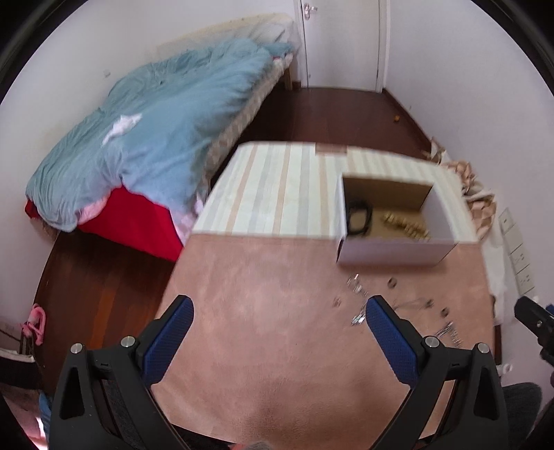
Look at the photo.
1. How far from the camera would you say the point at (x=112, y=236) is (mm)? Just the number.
661
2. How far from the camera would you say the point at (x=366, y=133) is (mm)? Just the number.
1293
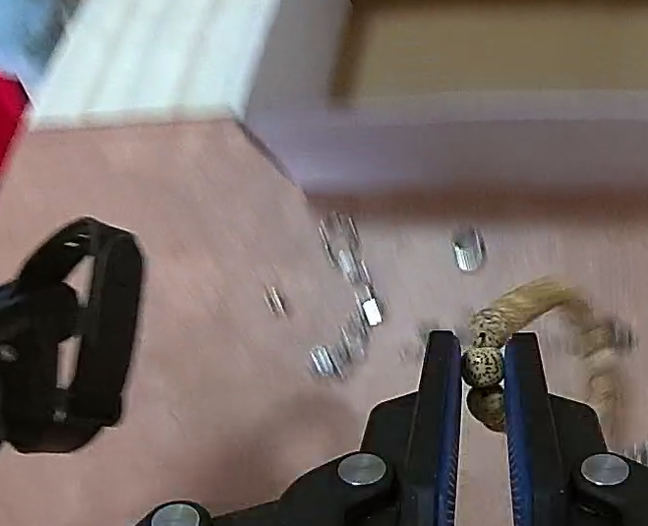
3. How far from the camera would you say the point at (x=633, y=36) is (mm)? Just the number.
252
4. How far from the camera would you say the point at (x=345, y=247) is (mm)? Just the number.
278
